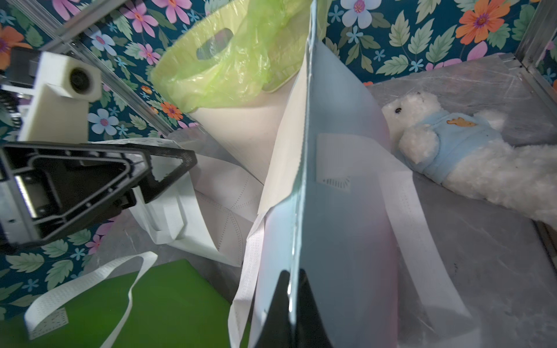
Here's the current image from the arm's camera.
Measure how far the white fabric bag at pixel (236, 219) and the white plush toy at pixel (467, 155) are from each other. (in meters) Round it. They're about 0.38 meters apart.
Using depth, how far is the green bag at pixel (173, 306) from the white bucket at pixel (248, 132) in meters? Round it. Somewhere around 0.25 meters.
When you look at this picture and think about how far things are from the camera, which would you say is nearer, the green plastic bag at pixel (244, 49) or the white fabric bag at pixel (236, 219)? The green plastic bag is closer to the camera.
